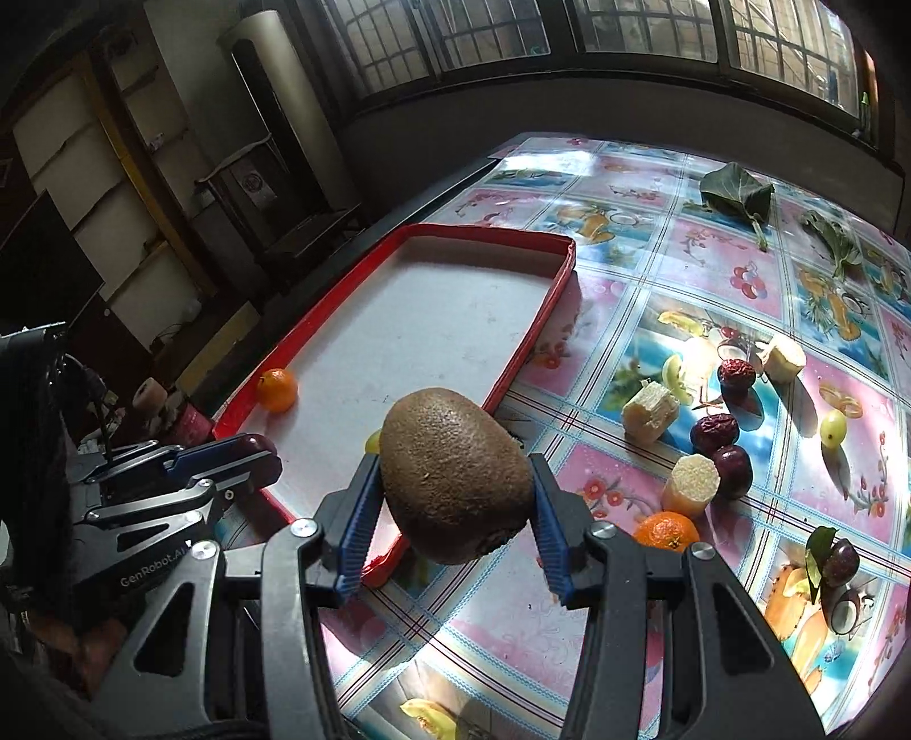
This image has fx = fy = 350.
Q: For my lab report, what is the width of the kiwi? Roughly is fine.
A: 4 cm
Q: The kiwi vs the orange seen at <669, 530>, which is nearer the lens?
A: the kiwi
